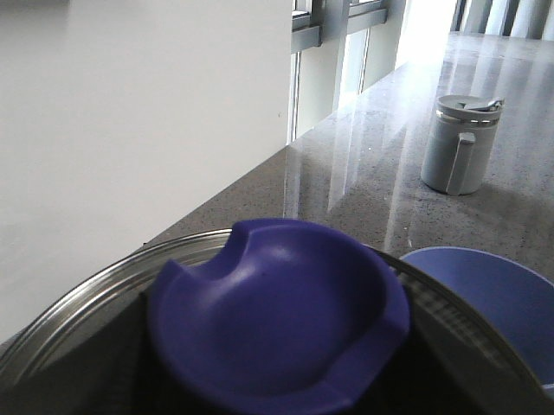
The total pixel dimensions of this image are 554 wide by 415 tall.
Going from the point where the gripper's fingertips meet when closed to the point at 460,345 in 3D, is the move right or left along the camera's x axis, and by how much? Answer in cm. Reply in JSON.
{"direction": "right", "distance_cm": 3.6}

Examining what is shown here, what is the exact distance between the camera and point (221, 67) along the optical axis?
500 mm

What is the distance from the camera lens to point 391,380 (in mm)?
101

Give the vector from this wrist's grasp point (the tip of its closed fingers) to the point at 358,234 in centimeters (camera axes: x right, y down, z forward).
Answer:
(9.8, 2.1, 39.6)

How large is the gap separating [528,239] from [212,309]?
522mm

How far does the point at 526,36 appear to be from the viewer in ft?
6.259

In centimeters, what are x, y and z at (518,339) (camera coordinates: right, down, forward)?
(20.2, 12.5, 36.0)

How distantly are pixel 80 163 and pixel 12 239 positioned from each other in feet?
0.258

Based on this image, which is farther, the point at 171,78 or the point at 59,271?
the point at 171,78

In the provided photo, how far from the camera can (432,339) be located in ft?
0.300

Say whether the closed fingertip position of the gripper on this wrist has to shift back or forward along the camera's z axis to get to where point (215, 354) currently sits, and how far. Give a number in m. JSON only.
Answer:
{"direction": "back", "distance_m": 0.021}

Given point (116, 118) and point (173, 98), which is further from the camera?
point (173, 98)

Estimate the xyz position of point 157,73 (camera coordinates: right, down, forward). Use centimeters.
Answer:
(-11.6, -11.2, 41.3)

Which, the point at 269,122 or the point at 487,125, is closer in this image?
the point at 487,125

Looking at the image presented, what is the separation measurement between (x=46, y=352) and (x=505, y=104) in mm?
1090

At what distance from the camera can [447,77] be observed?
1179 mm

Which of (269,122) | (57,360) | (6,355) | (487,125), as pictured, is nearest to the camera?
(57,360)

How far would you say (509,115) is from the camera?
0.912m

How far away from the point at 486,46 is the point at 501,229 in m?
1.322

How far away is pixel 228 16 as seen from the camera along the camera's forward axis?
1.588 feet

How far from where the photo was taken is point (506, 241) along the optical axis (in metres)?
0.510

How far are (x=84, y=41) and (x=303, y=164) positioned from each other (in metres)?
0.394

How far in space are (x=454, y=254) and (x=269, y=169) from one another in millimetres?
332

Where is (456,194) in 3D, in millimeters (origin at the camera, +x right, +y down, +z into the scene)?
(249, 6, 595)

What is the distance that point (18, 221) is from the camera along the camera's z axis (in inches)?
13.04

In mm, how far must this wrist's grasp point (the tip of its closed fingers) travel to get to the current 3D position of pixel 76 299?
76

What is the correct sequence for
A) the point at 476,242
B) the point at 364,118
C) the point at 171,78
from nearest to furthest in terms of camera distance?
the point at 171,78 < the point at 476,242 < the point at 364,118
